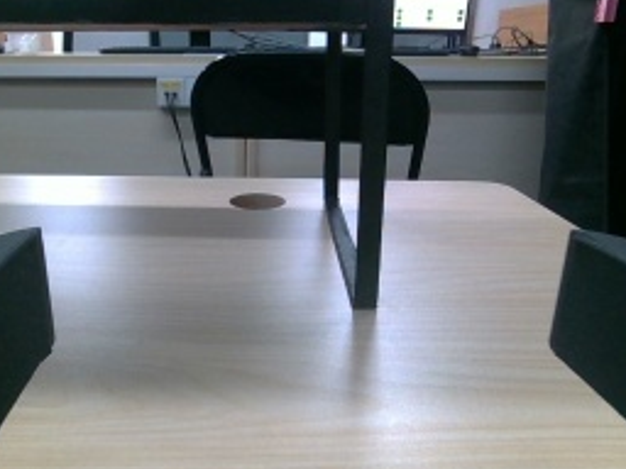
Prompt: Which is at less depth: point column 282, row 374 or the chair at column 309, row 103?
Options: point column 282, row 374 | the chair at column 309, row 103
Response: point column 282, row 374

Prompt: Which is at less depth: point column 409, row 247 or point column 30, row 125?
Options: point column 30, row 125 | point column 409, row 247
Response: point column 409, row 247

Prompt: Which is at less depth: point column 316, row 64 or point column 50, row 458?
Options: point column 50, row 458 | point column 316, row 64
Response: point column 50, row 458

